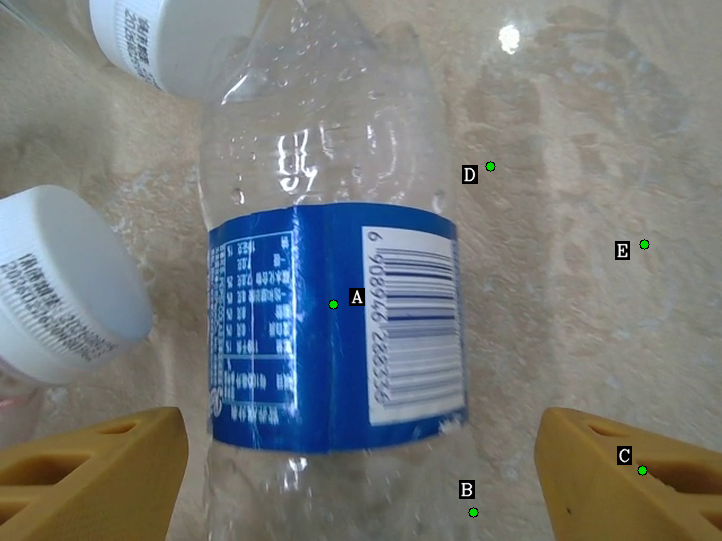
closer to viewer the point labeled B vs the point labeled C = the point labeled C
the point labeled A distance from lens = 73 millimetres
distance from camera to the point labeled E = 141 millimetres
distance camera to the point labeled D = 142 millimetres
